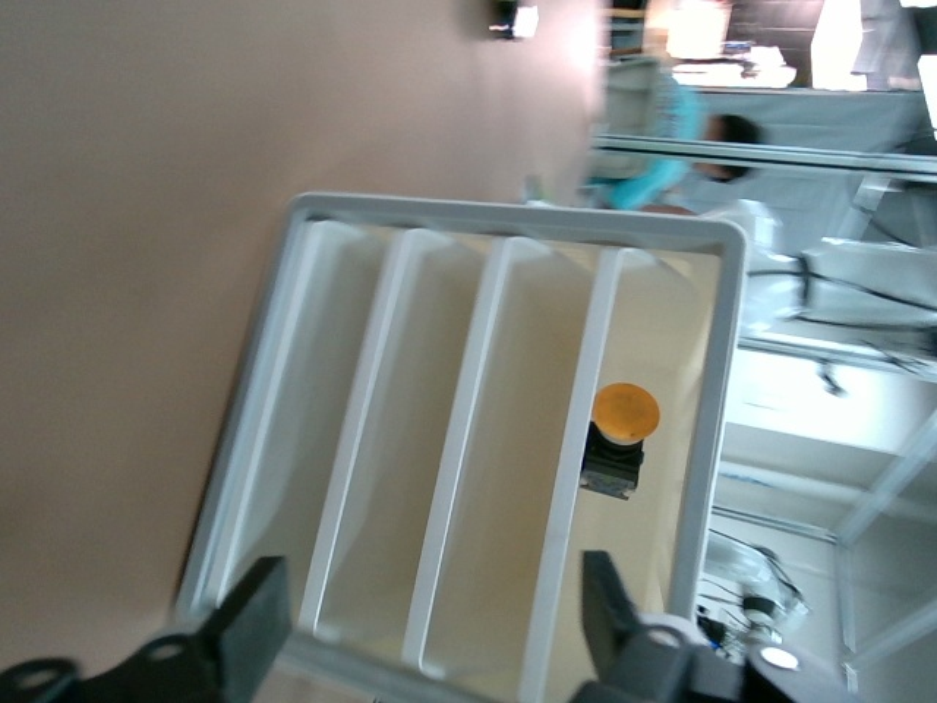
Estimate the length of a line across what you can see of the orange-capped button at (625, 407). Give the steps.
True span: about 3.6 cm
Edge pixels: (625, 382), (625, 444)
Span in the image = 444 - 382 = 62 px
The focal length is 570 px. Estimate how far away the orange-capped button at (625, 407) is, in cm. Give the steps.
Distance from the camera = focal length * true span / span in the image = 570 * 3.6 / 62 = 33.1 cm
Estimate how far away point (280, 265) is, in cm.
38.1
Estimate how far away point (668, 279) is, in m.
0.33
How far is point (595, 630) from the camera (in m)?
0.13
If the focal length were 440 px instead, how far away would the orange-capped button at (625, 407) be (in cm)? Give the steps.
Distance from the camera = focal length * true span / span in the image = 440 * 3.6 / 62 = 25.5 cm
